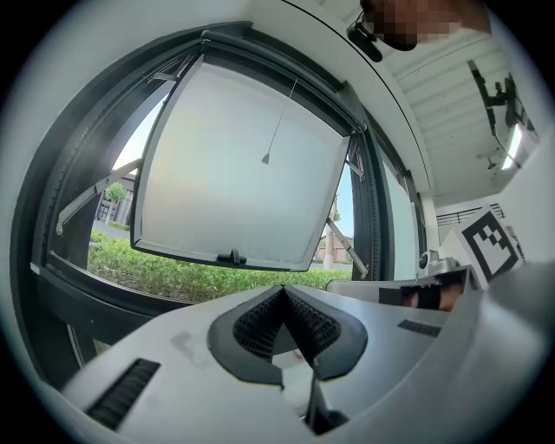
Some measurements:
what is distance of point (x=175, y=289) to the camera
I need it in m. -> 0.848 metres
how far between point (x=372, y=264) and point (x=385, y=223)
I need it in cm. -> 15.9 centimetres
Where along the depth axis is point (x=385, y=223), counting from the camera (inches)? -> 16.3 inches
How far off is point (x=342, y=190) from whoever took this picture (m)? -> 0.623 metres
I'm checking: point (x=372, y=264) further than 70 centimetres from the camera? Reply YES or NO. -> NO
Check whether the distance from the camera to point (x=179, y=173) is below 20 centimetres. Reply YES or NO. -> NO
